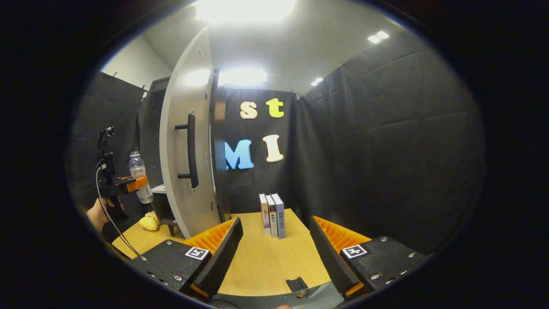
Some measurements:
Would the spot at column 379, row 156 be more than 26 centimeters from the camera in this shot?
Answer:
yes
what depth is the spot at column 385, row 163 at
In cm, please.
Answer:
roughly 51.5 centimeters
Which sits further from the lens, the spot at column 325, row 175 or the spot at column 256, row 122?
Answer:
the spot at column 256, row 122
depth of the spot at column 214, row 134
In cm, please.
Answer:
roughly 51.1 centimeters
